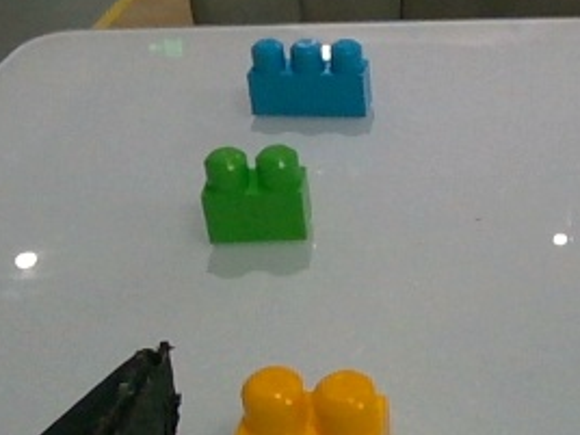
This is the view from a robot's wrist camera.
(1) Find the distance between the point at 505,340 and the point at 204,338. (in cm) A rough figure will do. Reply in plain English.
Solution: distance from the point at 505,340 to the point at 204,338 is roughly 17 cm
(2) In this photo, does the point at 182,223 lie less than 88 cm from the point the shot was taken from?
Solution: Yes.
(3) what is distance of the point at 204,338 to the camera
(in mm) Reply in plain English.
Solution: The point at 204,338 is at a depth of 503 mm.
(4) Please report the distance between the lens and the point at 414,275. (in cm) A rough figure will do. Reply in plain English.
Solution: The distance from the camera to the point at 414,275 is 53 cm.
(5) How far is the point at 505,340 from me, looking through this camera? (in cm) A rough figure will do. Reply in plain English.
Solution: Relative to the camera, the point at 505,340 sits at a depth of 47 cm.
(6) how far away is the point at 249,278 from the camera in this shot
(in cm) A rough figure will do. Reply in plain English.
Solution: The estimated depth of the point at 249,278 from the camera is 55 cm.
